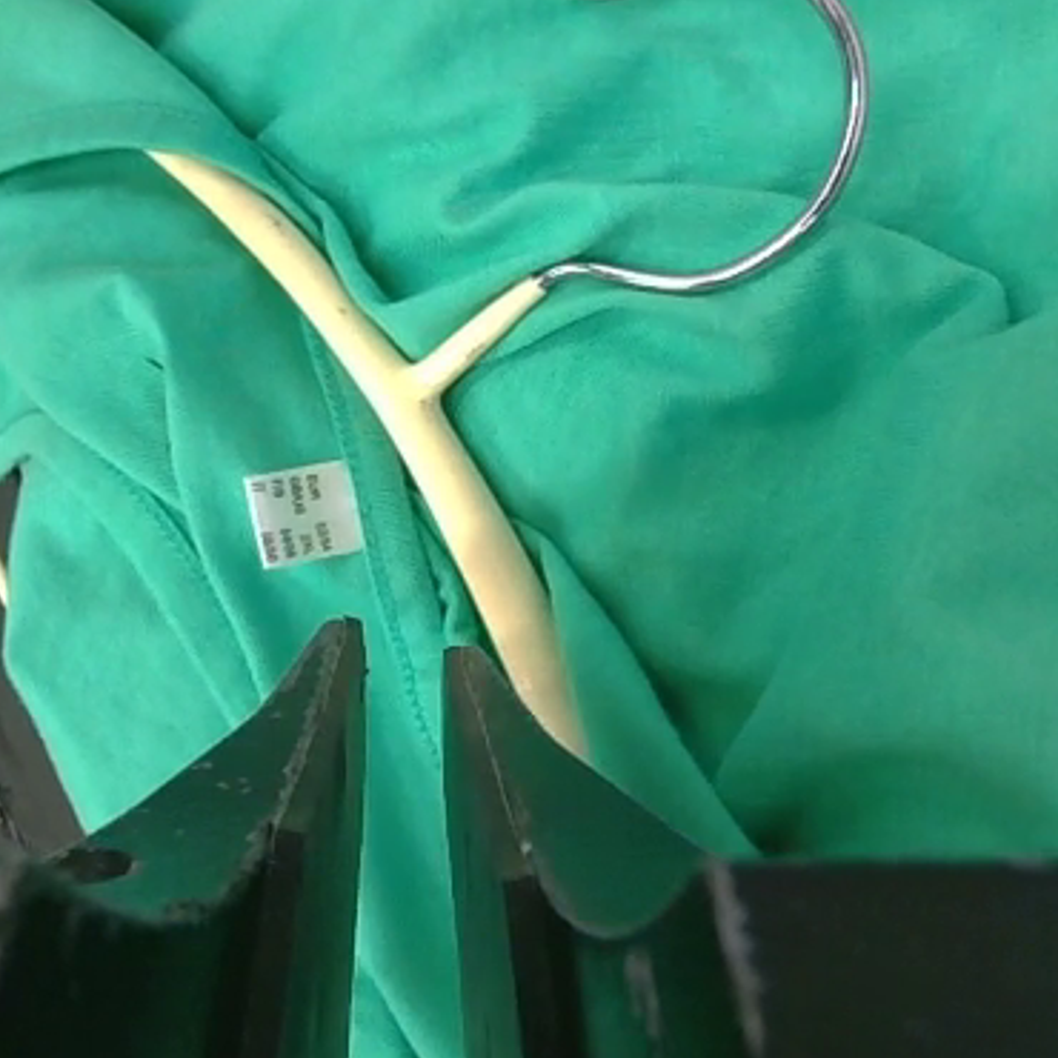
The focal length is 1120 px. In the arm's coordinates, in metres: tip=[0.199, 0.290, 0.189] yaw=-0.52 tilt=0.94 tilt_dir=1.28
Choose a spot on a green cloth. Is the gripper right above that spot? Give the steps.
Green cloth: pixel (919, 539)
Where the gripper would land: (587, 610)
Offset right in the picture ≈ 0.064 m
Offset up in the picture ≈ 0.015 m
Picture right, in the arm's axes = (cos(yaw), sin(yaw)) = (cos(-0.52), sin(-0.52)) = (0.868, -0.497)
Picture up, in the arm's axes = (-sin(yaw), cos(yaw)) = (0.497, 0.868)
Move = offset right × picture right + offset up × picture up = 0.064 × (0.868, -0.497) + 0.015 × (0.497, 0.868) = (0.063, -0.019) m
Target = tip + move = (0.199, 0.290) + (0.063, -0.019) = (0.262, 0.271) m
Length of the move = √(0.063² + (-0.019)²) = 0.066 m
Lined up (within 0.02 m)? 0.066 ≥ 0.02, so no
